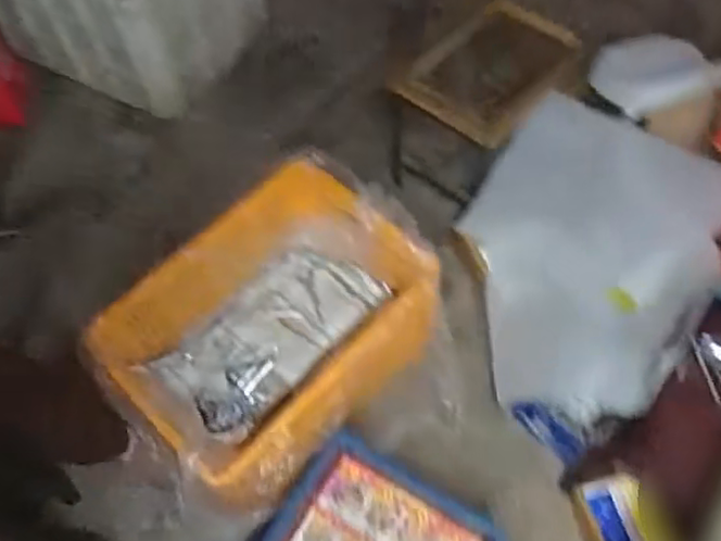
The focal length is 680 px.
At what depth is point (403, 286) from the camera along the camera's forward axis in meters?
1.090

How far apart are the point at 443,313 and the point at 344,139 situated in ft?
1.466

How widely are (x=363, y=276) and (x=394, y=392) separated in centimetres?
23.7

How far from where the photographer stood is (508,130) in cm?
115.2

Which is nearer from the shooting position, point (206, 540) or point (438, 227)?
point (206, 540)

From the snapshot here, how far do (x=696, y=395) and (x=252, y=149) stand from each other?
103.7cm

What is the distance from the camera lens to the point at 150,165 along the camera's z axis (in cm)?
153.3

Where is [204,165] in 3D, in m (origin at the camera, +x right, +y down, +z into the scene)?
(-0.352, -0.237, 1.534)

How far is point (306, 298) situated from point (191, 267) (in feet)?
0.814

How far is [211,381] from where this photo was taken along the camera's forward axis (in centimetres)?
115.2

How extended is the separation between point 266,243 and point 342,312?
206 mm

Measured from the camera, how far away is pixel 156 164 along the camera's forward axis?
153.5cm

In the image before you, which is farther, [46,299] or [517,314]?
[46,299]

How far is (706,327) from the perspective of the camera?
951 millimetres

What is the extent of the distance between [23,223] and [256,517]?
2.772 feet

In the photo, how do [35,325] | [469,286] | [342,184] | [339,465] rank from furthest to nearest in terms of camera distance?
[35,325], [469,286], [342,184], [339,465]

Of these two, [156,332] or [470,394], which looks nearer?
[156,332]

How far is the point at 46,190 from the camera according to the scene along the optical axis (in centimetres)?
151.4

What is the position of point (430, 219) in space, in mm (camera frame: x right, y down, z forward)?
(140, -101, 1360)

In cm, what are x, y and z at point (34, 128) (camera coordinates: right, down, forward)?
(-75.5, -32.8, 157.0)

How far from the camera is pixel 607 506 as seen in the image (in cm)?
104.0

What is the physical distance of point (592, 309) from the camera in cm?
106.8

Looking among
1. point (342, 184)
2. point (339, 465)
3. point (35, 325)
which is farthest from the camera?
point (35, 325)
